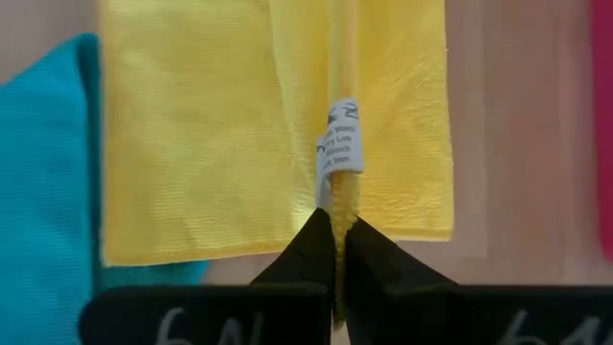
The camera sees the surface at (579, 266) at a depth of 19 centimeters.
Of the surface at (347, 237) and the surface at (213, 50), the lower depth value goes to the surface at (347, 237).
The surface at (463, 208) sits 19 centimeters from the camera.
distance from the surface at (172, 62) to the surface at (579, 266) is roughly 27 centimeters
